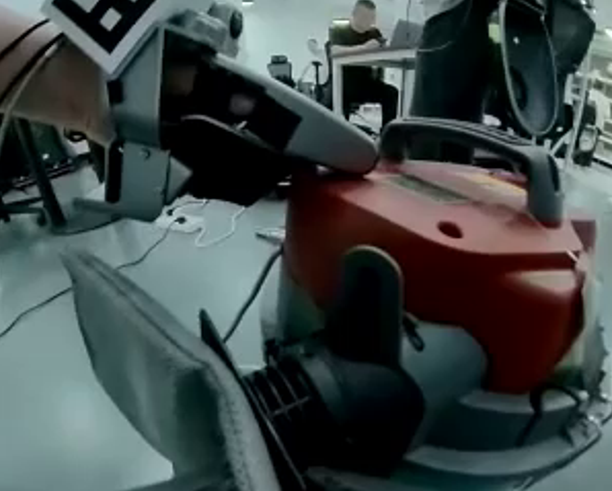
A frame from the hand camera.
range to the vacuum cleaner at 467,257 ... 13.8 cm
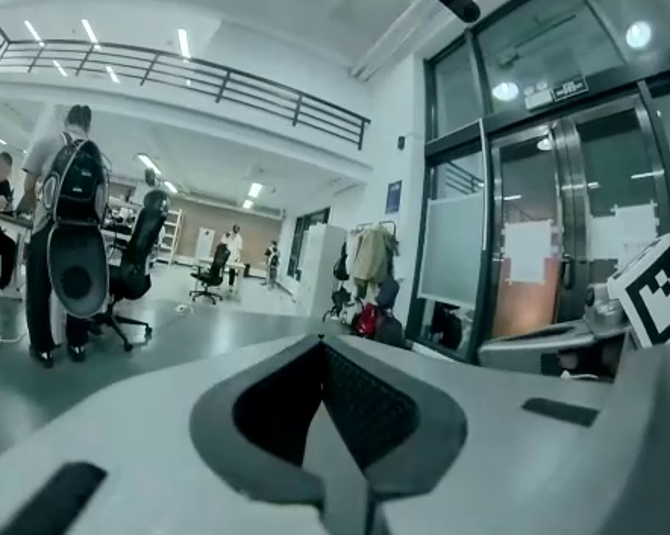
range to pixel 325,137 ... 322.0 cm
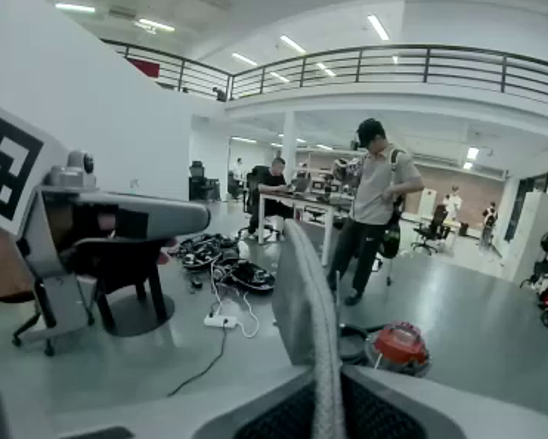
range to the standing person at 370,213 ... 154.2 cm
